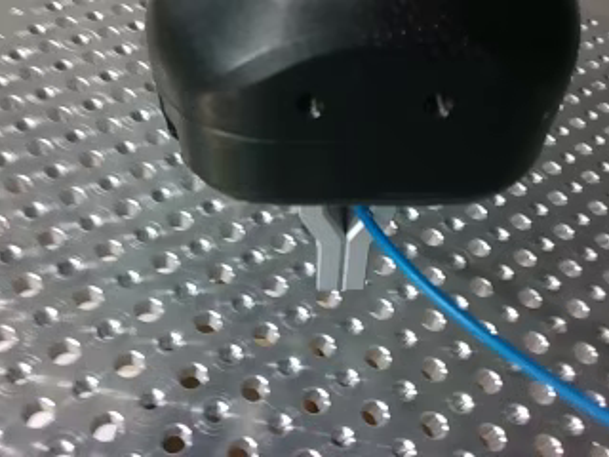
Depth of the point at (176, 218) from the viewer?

221 mm

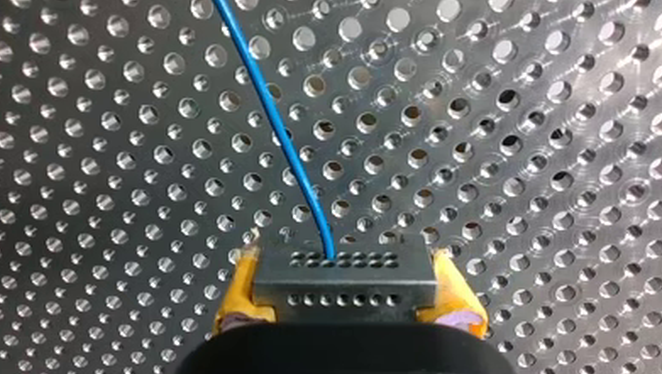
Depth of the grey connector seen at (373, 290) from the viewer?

112 mm

